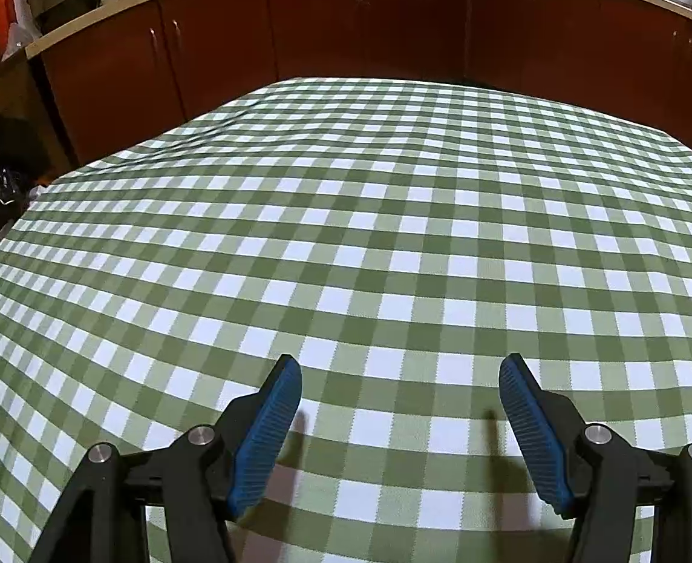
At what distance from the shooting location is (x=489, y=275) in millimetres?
174

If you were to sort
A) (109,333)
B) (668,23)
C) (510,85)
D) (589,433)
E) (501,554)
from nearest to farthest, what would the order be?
1. (589,433)
2. (501,554)
3. (109,333)
4. (668,23)
5. (510,85)

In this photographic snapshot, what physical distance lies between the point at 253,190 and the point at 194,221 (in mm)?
45

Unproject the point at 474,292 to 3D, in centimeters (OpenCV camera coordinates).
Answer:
(6.0, 0.5, 16.9)

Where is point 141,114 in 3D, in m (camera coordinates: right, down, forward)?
(-0.597, -0.455, 0.864)

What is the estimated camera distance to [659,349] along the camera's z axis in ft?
0.42

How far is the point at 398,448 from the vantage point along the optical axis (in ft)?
0.42

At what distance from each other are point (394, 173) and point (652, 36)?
61.90 inches

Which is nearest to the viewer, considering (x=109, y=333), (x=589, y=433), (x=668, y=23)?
(x=589, y=433)

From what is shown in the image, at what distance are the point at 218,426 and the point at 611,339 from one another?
163 mm

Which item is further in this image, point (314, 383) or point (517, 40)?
point (517, 40)

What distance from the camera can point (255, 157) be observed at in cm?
27.5

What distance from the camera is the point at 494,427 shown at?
0.13 metres

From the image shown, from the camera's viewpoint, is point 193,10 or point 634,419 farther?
point 193,10

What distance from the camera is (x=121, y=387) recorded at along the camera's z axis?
0.15 metres

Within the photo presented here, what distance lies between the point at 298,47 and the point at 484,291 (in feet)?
3.95

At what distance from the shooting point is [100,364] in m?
0.17

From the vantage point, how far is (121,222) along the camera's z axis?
24.5 cm

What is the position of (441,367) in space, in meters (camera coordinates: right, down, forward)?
(0.038, 0.035, 0.147)

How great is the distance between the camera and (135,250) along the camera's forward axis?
0.22m

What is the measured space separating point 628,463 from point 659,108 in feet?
5.71

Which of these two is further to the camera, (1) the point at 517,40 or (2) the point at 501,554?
(1) the point at 517,40

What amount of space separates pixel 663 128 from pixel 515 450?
5.691ft
